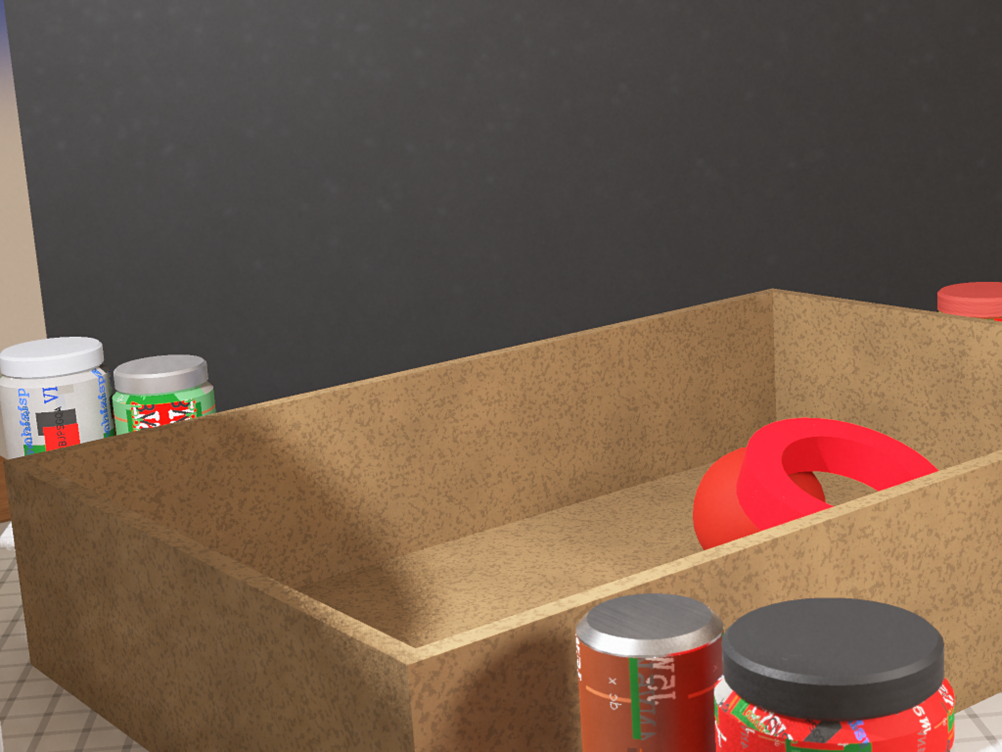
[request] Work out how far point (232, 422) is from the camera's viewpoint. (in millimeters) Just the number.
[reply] 998
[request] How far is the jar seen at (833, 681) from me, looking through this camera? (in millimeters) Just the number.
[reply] 522
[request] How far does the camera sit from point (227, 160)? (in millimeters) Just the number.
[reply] 1419
